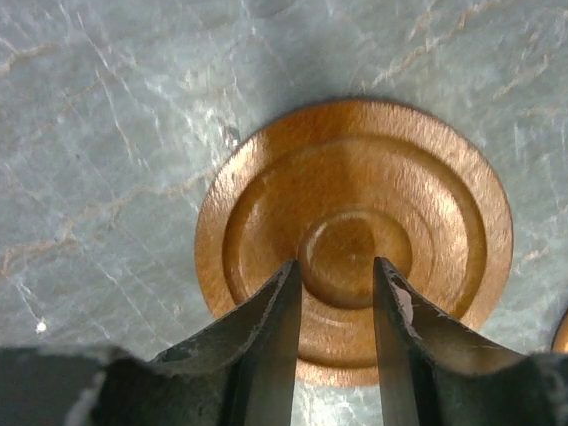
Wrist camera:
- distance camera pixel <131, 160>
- Approximately 151 millimeters.
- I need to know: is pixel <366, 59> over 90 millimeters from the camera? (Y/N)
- Y
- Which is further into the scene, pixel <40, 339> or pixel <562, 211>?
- Looks like pixel <40, 339>.
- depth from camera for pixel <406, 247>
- About 153 millimeters.
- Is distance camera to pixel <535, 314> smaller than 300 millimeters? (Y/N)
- Y
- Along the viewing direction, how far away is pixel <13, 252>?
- Approximately 167 millimeters.
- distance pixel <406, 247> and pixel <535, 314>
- Around 66 millimeters, point to point.
